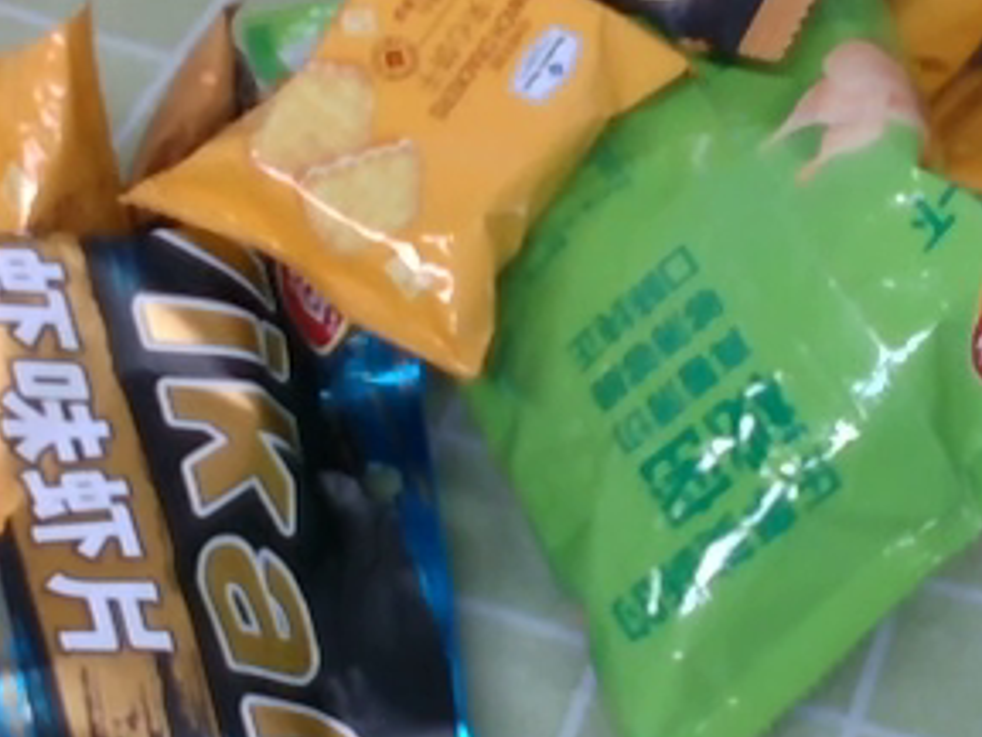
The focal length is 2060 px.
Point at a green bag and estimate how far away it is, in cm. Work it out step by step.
Position in the image: (792, 383)
Edge pixels: (609, 134), (957, 554)
Size in the image = √((957 - 609)² + (554 - 134)²) = 545 px
True size ≈ 10.0 cm
Distance from the camera = focal length × true size / size in the image = 2060 × 10.0 / 545 = 37.8 cm
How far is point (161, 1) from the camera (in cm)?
48.8
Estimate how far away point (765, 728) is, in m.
0.36
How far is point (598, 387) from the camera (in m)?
0.37
